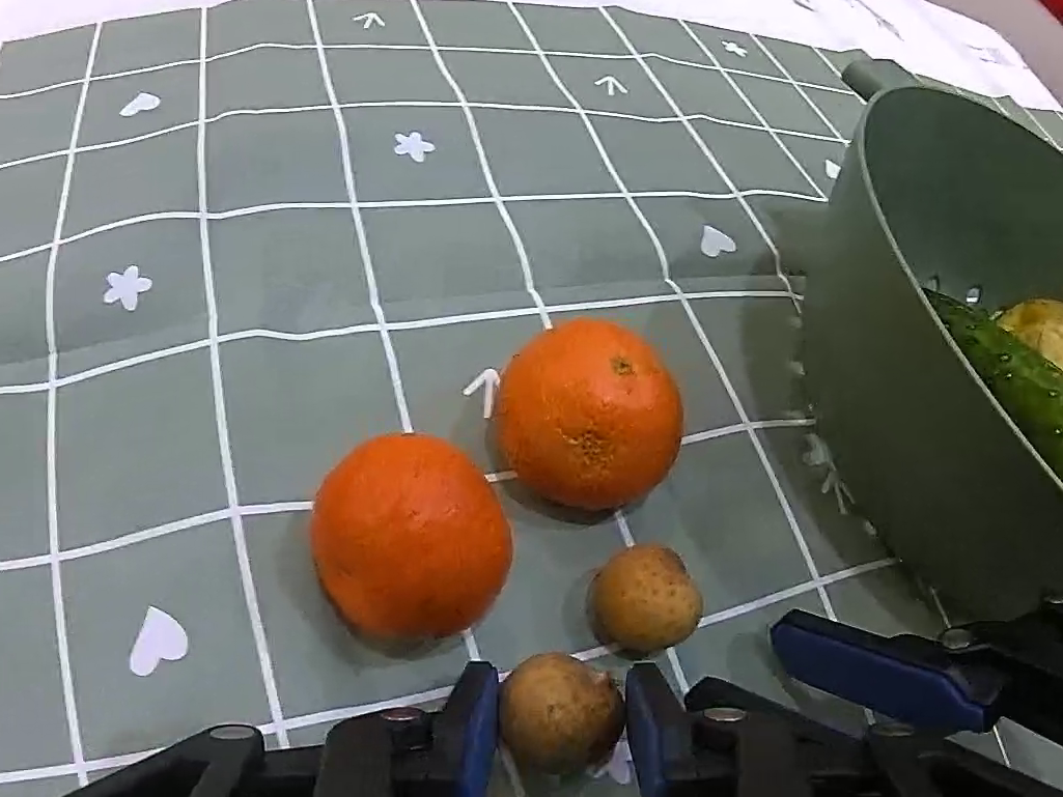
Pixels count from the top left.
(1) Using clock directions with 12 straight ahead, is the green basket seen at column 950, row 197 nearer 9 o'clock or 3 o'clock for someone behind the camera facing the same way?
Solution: 3 o'clock
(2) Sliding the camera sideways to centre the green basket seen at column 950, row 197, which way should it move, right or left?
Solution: Right
